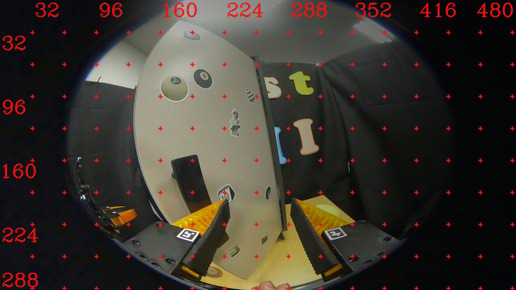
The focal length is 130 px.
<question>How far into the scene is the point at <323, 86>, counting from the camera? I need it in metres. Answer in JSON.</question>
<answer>{"result_m": 0.968}</answer>
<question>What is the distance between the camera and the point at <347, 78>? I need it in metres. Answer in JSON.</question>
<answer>{"result_m": 0.716}</answer>
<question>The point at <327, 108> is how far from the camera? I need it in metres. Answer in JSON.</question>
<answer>{"result_m": 0.955}</answer>
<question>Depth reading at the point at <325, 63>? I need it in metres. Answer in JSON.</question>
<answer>{"result_m": 0.888}</answer>
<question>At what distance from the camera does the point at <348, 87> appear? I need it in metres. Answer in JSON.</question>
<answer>{"result_m": 0.736}</answer>
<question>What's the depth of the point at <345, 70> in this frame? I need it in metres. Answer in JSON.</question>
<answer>{"result_m": 0.710}</answer>
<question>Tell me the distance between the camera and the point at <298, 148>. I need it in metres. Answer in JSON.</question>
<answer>{"result_m": 0.949}</answer>
